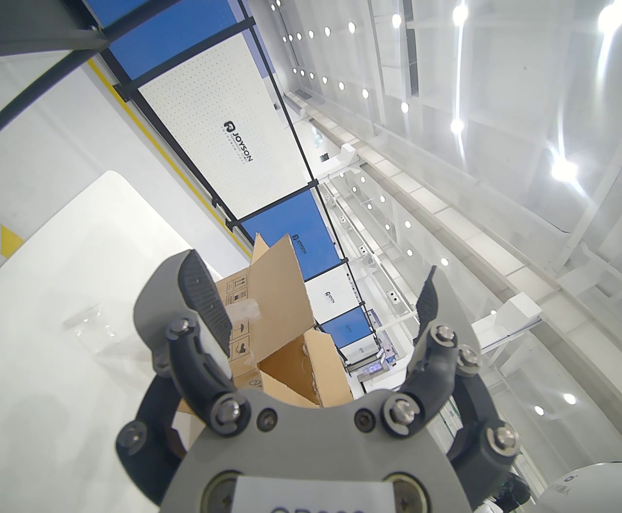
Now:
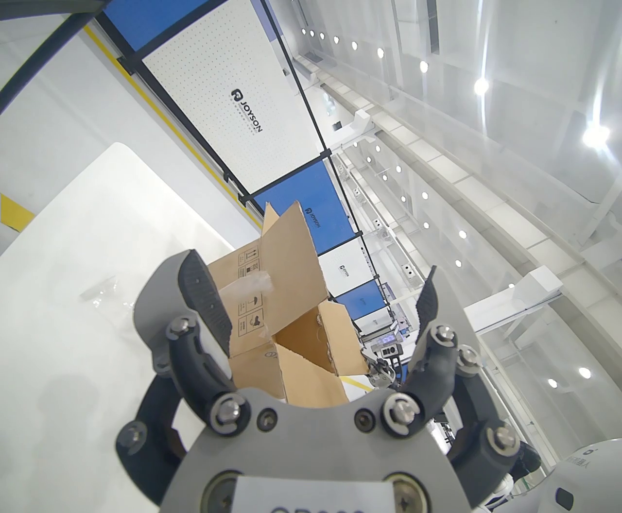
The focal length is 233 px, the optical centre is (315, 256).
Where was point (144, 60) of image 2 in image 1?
[140, 89]
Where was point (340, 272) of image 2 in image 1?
[326, 299]
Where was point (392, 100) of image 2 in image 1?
[376, 136]
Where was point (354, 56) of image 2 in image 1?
[341, 95]
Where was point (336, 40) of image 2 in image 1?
[325, 80]
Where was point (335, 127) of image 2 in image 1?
[322, 158]
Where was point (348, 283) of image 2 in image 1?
[334, 310]
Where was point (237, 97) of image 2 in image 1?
[229, 128]
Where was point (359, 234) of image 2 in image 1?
[345, 260]
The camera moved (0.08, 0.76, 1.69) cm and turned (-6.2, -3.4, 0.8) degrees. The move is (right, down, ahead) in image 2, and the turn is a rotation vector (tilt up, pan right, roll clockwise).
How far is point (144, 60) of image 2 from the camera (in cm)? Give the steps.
Same point in image 1: (140, 89)
Lens distortion: too large to triangulate
Depth ≈ 170.3 cm
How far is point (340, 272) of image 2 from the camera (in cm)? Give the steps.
Same point in image 1: (326, 299)
Lens distortion: small
With the camera's turn undone = (326, 299) rotated by (6.2, 3.4, -0.8) degrees = (340, 273)
Shift in y = 273 − 272 = 1 px, too small to triangulate
Depth ≈ 421.5 cm
